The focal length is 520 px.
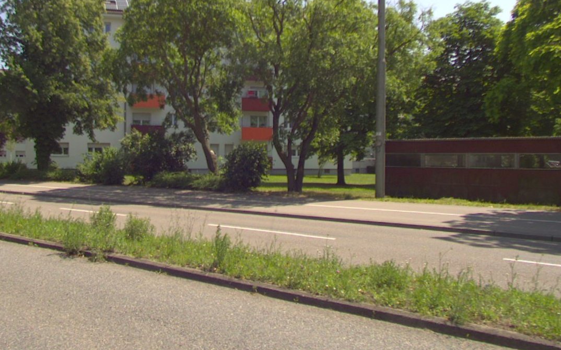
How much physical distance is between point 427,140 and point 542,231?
10438 mm

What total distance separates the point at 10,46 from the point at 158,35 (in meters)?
8.61

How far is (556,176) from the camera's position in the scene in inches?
730

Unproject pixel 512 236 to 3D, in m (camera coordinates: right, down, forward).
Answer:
(3.88, 0.99, 9.66)

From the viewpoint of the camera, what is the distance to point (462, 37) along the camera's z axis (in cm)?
3187

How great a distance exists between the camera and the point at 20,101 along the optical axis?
29964 millimetres

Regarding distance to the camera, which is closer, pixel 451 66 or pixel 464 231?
pixel 464 231

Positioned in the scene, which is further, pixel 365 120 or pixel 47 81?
pixel 365 120

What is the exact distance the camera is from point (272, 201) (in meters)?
14.7

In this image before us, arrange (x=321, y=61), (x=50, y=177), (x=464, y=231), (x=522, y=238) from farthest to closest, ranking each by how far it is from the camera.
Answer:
(x=50, y=177), (x=321, y=61), (x=464, y=231), (x=522, y=238)

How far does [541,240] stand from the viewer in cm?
923

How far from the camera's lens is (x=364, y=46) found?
19183mm

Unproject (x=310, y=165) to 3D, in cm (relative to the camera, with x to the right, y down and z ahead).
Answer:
(280, -90, 5199)

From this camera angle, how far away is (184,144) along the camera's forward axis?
2700 centimetres

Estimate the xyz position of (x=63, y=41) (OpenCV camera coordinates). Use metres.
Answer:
(-12.20, -7.30, 27.69)

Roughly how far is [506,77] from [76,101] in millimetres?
23515

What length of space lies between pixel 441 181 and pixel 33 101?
79.4ft

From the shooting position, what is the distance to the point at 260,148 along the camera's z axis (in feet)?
71.6

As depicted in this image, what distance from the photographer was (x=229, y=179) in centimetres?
2174

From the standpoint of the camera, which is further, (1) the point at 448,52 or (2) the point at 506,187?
(1) the point at 448,52

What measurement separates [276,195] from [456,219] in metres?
6.01

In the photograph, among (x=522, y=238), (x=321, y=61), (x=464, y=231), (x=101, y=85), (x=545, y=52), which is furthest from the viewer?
(x=101, y=85)

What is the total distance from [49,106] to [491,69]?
82.0 ft
